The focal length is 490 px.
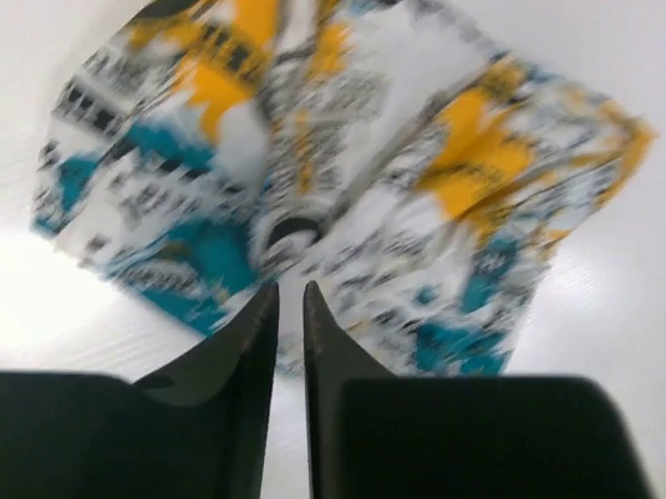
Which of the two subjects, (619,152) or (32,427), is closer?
(32,427)

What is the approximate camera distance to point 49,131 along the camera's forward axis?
0.26 m

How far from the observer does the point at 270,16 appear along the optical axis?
24.2 centimetres

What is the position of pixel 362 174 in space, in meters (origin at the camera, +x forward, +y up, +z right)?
(0.251, 0.038, 0.015)

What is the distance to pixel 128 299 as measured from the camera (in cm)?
27.7

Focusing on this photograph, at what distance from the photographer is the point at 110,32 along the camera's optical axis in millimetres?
263

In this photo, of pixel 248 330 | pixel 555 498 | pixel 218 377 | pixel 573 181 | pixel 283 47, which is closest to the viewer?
pixel 555 498

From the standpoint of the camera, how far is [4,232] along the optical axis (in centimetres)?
25.5

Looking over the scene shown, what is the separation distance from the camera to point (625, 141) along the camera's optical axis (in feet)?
0.99

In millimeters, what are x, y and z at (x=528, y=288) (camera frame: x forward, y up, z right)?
(305, -23, 119)

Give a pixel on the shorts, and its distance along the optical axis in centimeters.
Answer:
(321, 156), 24.5 centimeters

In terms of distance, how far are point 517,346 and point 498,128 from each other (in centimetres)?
16.4

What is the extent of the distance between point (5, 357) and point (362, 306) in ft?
0.65

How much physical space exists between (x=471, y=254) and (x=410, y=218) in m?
0.04

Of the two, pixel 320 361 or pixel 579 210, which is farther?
pixel 579 210

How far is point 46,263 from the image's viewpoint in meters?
0.26

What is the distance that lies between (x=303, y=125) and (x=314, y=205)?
4.2cm

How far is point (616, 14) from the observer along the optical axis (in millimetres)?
362
